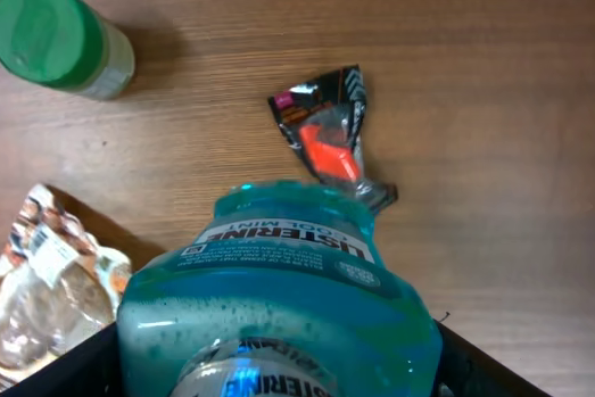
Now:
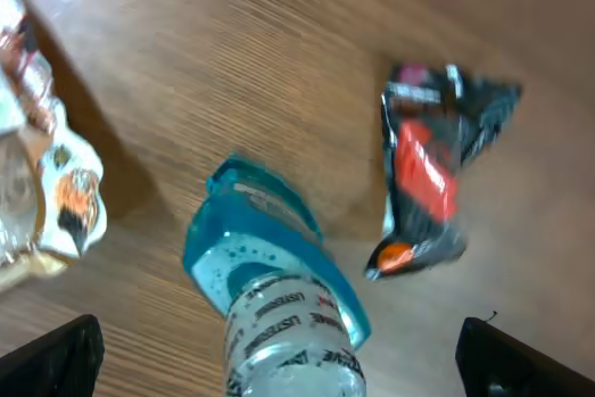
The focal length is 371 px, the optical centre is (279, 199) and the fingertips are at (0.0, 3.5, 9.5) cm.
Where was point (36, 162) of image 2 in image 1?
[93, 273]
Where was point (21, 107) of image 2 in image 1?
[72, 247]
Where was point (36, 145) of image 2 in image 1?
[88, 263]
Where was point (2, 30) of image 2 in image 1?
[46, 209]
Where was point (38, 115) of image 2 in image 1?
[82, 246]
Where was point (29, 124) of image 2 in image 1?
[80, 254]
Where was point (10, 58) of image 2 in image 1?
[56, 223]
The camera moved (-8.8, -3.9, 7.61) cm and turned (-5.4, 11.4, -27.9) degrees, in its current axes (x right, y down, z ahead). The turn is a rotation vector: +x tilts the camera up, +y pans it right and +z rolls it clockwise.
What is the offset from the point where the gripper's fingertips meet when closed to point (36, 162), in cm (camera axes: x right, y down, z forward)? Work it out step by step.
Same point in image 1: (93, 273)
Lens distortion: small
Corrected for the turn = (93, 273) rotated by (5.4, -11.4, 27.9) degrees = (-15, 119)
Disparity in x = -15 - 36 = -51 px
Pixels from centre = -15 - 279 = -294 px
Depth = (focal length * move right - pixels from centre * move ahead) / disparity = (371 * (-8.8) - (-294) * 7.61) / (-51) = (-3264.8 - (-2237.34)) / (-51) = -1027.46 / (-51) = 20.1 cm
Right of the camera ≈ -13.4 cm
Down from the camera ≈ -2.0 cm
Offset = (right, down, depth) - fingertips = (-13.4, -2.0, 20.1) - (0.0, 3.5, 9.5) = (-13.4, -5.5, 10.6) cm
If I closed now, would that point be between the fingertips? no
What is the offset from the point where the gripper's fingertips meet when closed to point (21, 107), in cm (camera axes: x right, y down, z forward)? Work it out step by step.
Same point in image 1: (72, 247)
Lens distortion: small
Corrected for the turn = (72, 247) rotated by (5.4, -11.4, 27.9) degrees = (-26, 80)
Disparity in x = -26 - 21 = -47 px
Pixels from centre = -26 - 279 = -305 px
Depth = (focal length * move right - pixels from centre * move ahead) / disparity = (371 * (-8.8) - (-305) * 7.61) / (-47) = (-3264.8 - (-2321.05)) / (-47) = -943.75 / (-47) = 20.1 cm
Right of the camera ≈ -14.3 cm
Down from the camera ≈ -5.0 cm
Offset = (right, down, depth) - fingertips = (-14.3, -5.0, 20.1) - (0.0, 3.5, 9.5) = (-14.3, -8.5, 10.6) cm
If I closed now, would that point be between the fingertips? no
